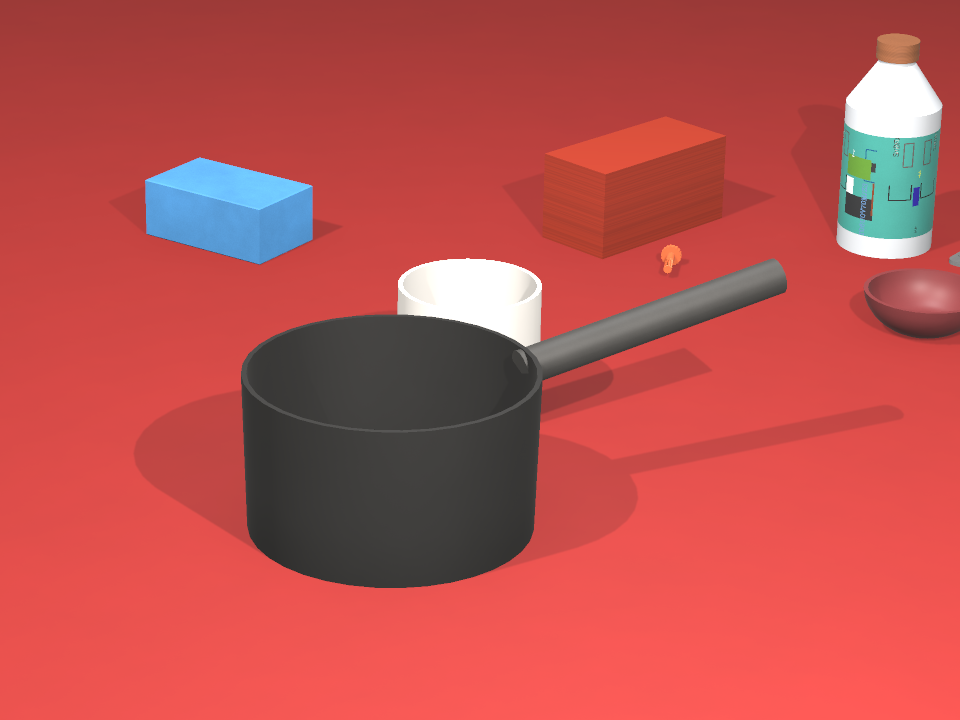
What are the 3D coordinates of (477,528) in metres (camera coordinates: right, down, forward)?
(-0.001, 0.093, 1.687)

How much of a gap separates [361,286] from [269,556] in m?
0.420

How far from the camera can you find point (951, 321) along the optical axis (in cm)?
200.7

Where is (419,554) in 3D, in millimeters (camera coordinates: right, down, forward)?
(-33, 107, 1678)

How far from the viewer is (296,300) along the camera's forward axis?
6.807ft

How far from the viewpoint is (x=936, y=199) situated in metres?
2.287

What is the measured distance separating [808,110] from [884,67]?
1.113ft

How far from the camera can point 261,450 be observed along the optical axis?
66.64 inches

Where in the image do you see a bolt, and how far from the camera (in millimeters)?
[670, 257], 2136 millimeters

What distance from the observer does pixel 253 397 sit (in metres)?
1.687

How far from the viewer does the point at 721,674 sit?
1600mm

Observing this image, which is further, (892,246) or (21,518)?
(892,246)

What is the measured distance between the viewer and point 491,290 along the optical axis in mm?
1936

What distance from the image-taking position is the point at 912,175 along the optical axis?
2148 millimetres

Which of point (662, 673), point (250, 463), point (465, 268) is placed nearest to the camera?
point (662, 673)

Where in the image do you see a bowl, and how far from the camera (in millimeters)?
(916,301), 2072 millimeters

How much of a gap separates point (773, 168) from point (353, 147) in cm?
32.5

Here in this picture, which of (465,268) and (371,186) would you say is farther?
(371,186)

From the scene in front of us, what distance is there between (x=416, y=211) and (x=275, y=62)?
38.0 cm
